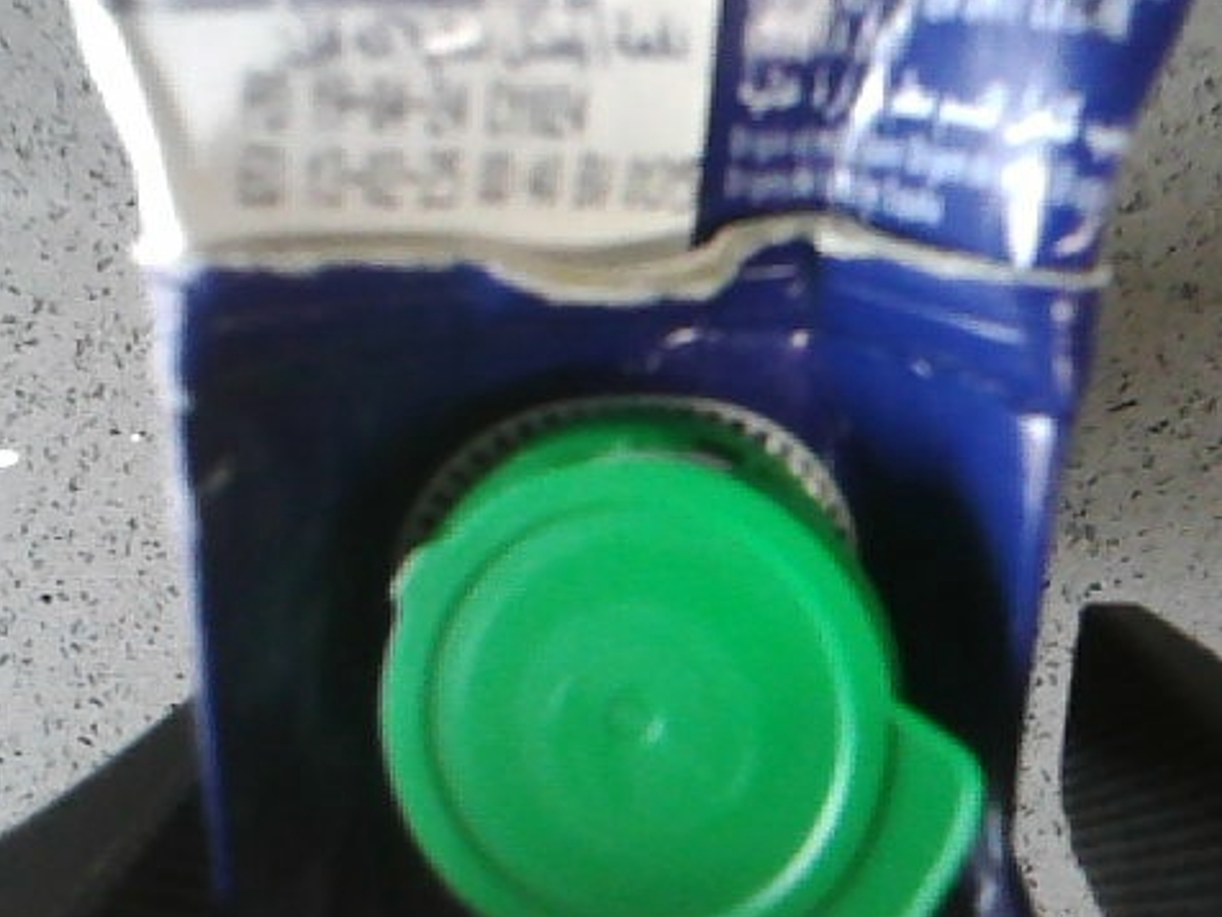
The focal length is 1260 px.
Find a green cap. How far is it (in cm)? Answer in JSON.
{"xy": [668, 759], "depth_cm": 7.6}
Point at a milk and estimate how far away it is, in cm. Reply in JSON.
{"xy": [617, 412], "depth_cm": 8.3}
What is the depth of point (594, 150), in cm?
7.9
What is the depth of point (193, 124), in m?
0.073
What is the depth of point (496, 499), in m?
0.076
